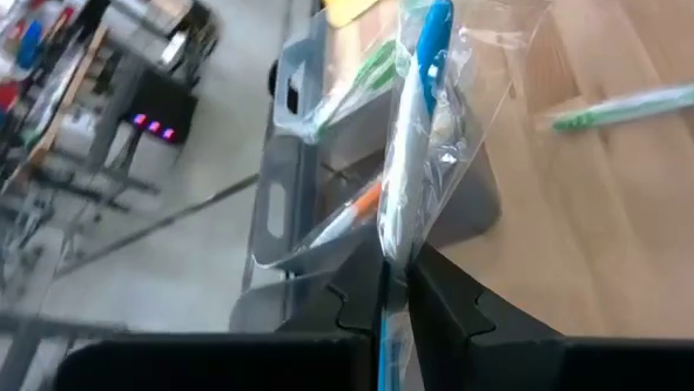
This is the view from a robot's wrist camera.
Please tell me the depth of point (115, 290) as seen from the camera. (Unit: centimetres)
About 318.6 cm.
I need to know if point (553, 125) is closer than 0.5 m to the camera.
yes
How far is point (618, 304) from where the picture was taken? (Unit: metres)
I'd estimate 0.215 m.
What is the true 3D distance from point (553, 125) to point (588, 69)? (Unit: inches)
Best guess: 2.0 in.
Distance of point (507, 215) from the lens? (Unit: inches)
Looks like 11.1 in.
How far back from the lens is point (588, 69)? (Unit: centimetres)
About 28.4 cm from the camera.
